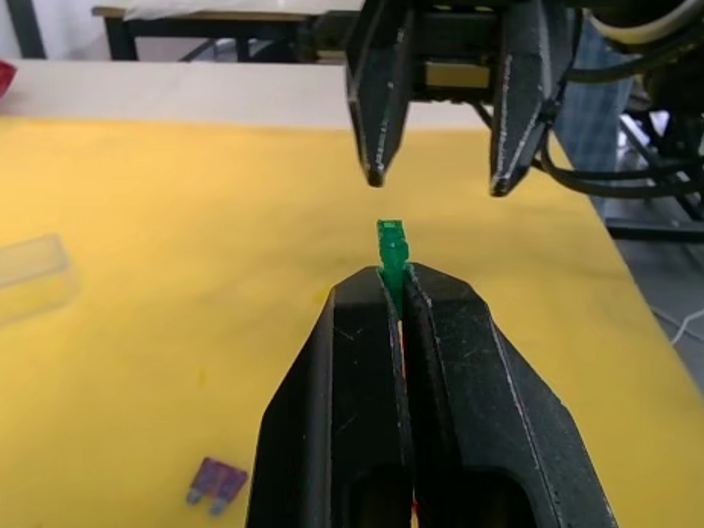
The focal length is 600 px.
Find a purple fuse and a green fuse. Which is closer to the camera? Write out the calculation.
Purple fuse: pixel (212, 479), depth ~ 21.6 cm
Green fuse: pixel (392, 246), depth ~ 10.0 cm
Compare the depths: 10.0 < 21.6
Closer to the camera: green fuse
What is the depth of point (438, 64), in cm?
18.1
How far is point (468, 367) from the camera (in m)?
0.067
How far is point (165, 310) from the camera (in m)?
0.306
